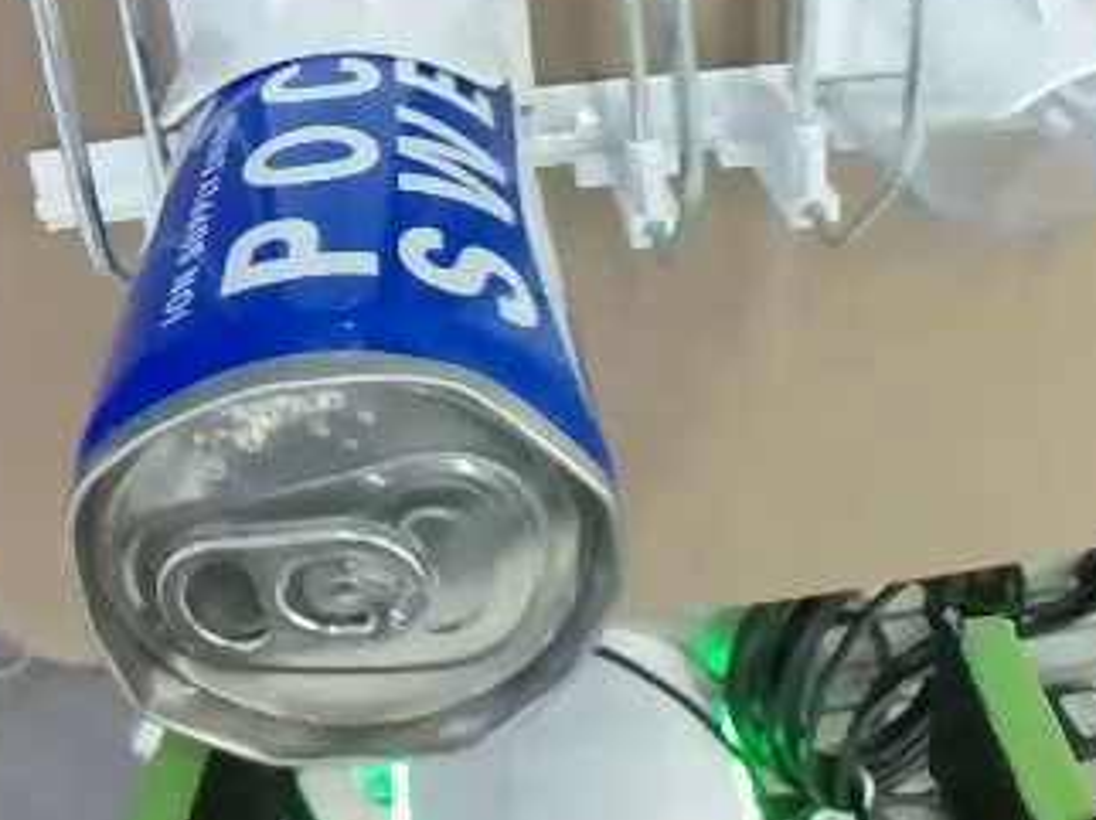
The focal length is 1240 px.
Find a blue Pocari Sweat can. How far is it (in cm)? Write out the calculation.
Location: (348, 505)
Endpoints: (90, 422), (586, 391)
Span in the image = √((586 − 90)² + (422 − 391)²) = 497 px
True span ≈ 4.6 cm
Distance from the camera = focal length × true span / span in the image = 1240 × 4.6 / 497 = 11.5 cm
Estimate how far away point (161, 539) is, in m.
0.107
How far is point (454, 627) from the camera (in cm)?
11.5
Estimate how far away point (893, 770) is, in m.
0.514
